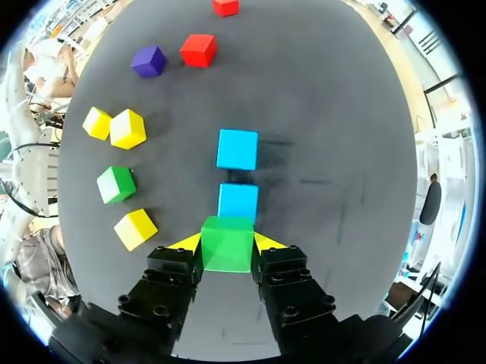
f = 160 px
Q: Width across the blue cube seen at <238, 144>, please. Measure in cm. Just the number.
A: 2.9
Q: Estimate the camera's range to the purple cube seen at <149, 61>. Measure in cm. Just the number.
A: 12.8
